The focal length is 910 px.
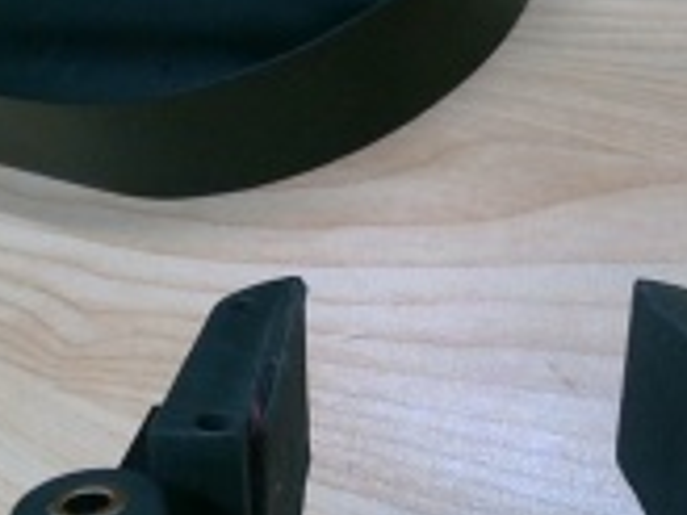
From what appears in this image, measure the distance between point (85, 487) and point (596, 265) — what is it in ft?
0.387

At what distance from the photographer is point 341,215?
19.9 centimetres

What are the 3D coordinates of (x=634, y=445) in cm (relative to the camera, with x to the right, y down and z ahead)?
(3.3, 2.1, 10.0)

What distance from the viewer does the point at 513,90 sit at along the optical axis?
0.208 m

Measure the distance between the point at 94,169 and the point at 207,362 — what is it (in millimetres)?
152

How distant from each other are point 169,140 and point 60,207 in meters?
0.046

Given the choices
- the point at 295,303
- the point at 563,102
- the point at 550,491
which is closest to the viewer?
the point at 295,303

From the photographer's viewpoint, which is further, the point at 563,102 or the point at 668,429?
the point at 563,102

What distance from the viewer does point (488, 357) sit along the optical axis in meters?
0.161

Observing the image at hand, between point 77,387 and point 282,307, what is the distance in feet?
0.351

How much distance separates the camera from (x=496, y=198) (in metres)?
0.187

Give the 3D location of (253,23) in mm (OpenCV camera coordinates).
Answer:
(-25, -65, 263)

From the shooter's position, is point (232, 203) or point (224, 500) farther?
point (232, 203)

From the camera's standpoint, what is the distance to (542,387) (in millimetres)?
154

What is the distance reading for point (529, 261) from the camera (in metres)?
0.173

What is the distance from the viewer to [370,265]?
7.32 inches

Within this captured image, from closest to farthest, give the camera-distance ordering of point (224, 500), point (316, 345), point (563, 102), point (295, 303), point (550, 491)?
point (224, 500)
point (295, 303)
point (550, 491)
point (316, 345)
point (563, 102)

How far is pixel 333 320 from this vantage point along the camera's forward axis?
180mm

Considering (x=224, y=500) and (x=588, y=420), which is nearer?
(x=224, y=500)

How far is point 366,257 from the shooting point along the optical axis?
188 mm

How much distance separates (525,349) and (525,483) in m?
0.026

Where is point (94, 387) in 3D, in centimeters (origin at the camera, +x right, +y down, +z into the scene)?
(-5.1, 2.7, 18.9)
